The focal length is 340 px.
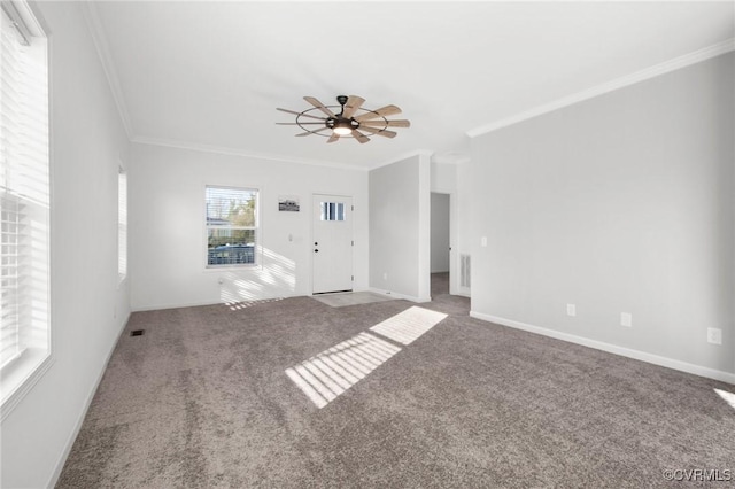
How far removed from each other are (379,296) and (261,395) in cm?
415

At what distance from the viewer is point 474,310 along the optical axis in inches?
187

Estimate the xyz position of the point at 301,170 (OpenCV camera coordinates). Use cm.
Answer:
(-125, -140, 647)

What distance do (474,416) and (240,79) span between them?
348 centimetres

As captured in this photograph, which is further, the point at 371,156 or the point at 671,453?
the point at 371,156

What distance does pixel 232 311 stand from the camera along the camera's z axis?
5.15 metres

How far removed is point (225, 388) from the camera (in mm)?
2553

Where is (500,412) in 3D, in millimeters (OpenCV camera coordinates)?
(855, 1084, 2205)

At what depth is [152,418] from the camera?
214 centimetres

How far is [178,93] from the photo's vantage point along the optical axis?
3619 mm

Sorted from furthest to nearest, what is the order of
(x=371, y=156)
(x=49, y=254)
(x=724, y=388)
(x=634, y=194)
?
(x=371, y=156)
(x=634, y=194)
(x=724, y=388)
(x=49, y=254)

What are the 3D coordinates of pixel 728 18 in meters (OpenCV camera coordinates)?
(2.51, -1.57, 2.38)

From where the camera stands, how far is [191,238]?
18.0 ft

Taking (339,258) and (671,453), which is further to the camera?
(339,258)

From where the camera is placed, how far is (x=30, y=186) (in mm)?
1452

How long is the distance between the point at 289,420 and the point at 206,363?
1366mm

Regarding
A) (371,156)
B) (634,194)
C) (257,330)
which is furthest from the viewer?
(371,156)

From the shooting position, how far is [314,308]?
17.7 ft

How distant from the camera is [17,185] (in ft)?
4.59

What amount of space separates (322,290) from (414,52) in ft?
15.8

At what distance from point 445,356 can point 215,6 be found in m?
3.32

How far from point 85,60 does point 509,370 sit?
3.88 meters

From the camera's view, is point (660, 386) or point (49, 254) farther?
point (660, 386)
